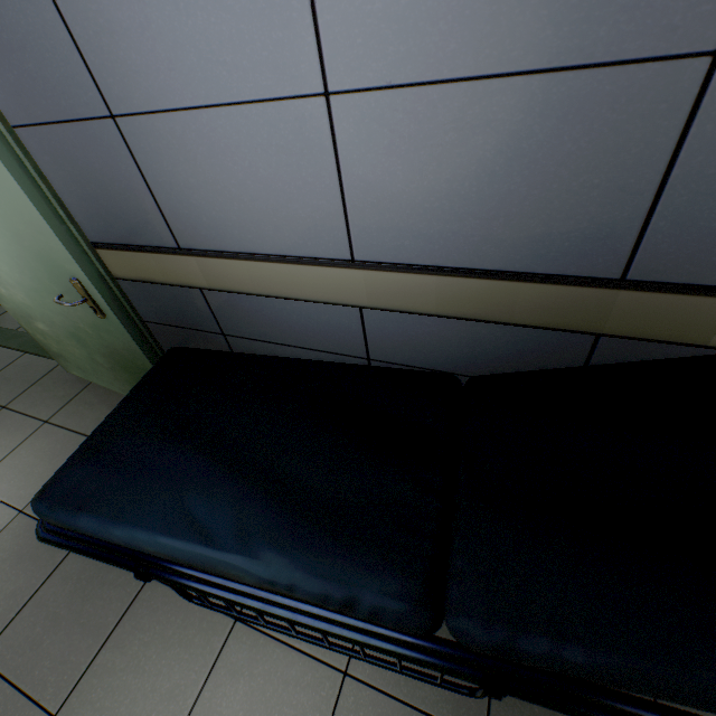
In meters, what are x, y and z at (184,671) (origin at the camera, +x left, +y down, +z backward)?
(0.68, 1.23, -1.41)

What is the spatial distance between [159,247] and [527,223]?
4.89 feet

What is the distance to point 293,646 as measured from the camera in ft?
4.66

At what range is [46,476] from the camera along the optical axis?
2.18m

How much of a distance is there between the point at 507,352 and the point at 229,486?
1039 mm

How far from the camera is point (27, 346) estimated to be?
3201 mm

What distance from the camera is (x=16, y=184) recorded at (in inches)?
50.8

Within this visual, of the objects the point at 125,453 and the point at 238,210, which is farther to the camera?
the point at 238,210

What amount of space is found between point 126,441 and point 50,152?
122cm

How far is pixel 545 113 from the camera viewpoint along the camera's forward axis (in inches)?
32.1

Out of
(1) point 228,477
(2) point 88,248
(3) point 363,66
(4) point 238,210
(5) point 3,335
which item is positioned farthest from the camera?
(5) point 3,335

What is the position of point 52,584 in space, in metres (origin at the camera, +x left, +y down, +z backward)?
(1.46, 1.08, -1.71)

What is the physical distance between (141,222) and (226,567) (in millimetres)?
1403

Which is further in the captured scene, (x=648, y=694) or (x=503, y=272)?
(x=503, y=272)

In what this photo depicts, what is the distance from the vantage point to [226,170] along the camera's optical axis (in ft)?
3.97

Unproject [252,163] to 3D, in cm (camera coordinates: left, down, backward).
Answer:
(34, -63, -116)

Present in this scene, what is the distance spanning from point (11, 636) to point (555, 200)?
269 cm

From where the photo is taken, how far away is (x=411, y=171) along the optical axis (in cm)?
100

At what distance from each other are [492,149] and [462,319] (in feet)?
1.66

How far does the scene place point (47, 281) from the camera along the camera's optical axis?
1771 millimetres

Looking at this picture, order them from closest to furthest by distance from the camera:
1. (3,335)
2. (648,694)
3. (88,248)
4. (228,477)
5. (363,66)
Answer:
1. (648,694)
2. (363,66)
3. (228,477)
4. (88,248)
5. (3,335)

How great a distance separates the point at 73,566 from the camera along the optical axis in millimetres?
1760

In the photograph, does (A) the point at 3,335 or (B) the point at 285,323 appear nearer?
(B) the point at 285,323
